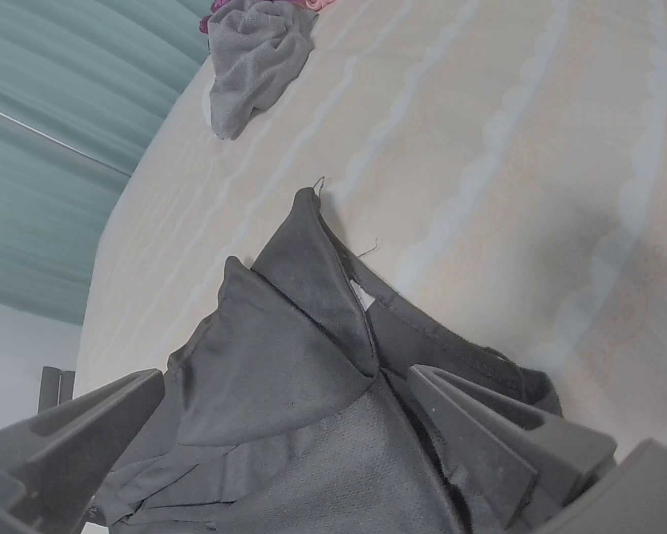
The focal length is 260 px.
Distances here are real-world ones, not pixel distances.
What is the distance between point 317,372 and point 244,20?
0.370 metres

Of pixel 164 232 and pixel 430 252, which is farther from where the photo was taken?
pixel 164 232

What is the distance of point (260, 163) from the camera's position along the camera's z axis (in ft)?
0.833

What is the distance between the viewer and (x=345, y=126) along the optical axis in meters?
0.197

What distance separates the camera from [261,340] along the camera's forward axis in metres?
0.167

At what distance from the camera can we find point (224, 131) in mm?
298

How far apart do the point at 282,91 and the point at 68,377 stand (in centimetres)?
258.6

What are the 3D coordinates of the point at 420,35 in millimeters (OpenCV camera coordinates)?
(85, -193, 176)

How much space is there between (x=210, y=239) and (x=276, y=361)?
0.179 metres

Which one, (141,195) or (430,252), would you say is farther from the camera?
(141,195)

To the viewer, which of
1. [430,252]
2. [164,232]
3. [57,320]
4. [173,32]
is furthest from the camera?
[57,320]

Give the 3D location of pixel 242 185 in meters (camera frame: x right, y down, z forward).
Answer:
(-0.096, -0.088, 0.261)

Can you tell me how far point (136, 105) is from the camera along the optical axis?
3.296ft

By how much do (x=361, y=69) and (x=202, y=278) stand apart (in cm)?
26.3

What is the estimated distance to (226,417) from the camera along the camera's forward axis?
0.160 meters

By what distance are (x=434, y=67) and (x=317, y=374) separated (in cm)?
22.0

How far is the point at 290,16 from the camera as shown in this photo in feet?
0.868

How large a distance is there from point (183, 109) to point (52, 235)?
1552mm

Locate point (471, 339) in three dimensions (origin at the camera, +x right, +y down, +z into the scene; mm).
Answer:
(64, 33, 115)

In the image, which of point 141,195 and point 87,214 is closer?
point 141,195

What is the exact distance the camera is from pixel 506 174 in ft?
0.400

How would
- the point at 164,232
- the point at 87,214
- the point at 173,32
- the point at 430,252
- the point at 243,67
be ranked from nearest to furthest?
the point at 430,252
the point at 243,67
the point at 164,232
the point at 173,32
the point at 87,214

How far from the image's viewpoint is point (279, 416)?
142 millimetres
